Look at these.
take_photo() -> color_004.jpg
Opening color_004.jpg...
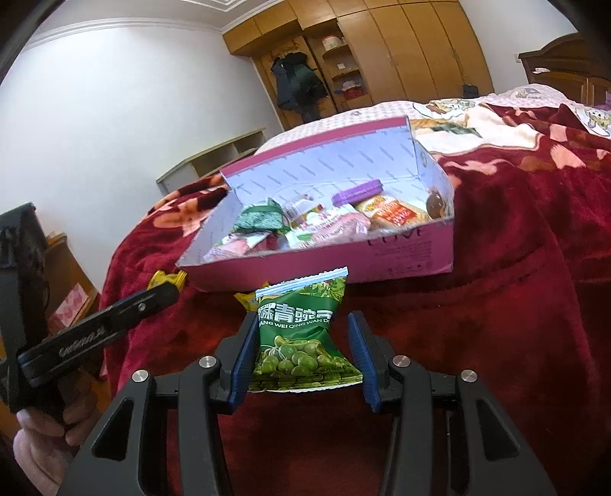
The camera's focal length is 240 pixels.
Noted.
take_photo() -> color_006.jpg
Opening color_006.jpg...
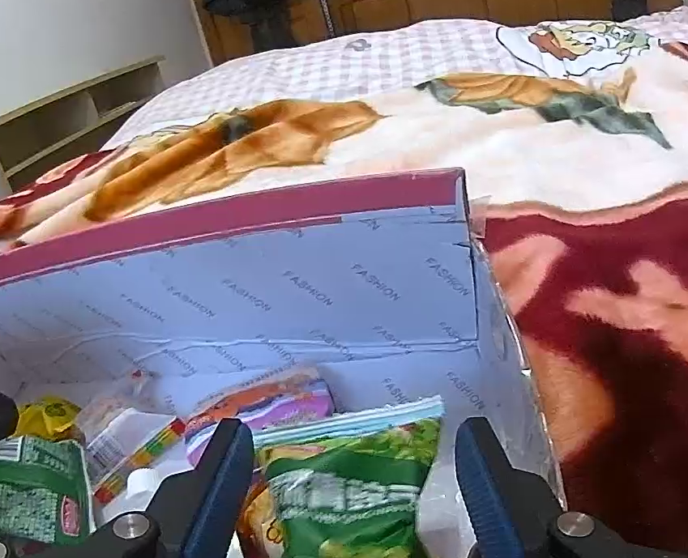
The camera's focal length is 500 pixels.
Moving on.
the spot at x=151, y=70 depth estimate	1.997 m
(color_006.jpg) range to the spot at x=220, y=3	2.878 m
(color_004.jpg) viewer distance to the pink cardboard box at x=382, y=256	0.161 m
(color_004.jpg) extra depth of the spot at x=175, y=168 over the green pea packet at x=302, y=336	1.222 m
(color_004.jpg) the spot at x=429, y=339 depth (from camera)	0.129 m
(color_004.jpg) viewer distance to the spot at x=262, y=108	2.802 m
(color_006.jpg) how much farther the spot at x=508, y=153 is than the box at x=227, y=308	0.199 m
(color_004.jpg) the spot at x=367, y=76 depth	2.061 m
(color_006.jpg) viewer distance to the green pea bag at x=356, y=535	0.104 m
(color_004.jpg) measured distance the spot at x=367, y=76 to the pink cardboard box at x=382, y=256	2.898 m
